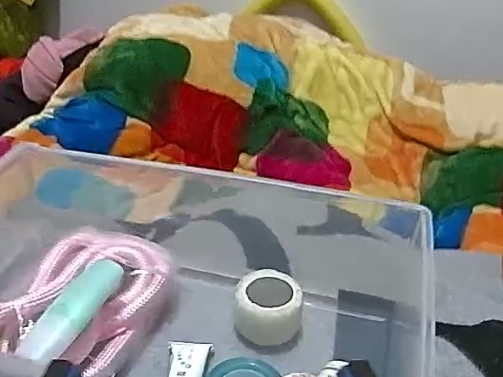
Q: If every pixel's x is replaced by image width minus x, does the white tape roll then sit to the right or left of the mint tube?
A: left
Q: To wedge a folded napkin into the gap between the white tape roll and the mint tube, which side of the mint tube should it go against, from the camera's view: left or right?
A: right
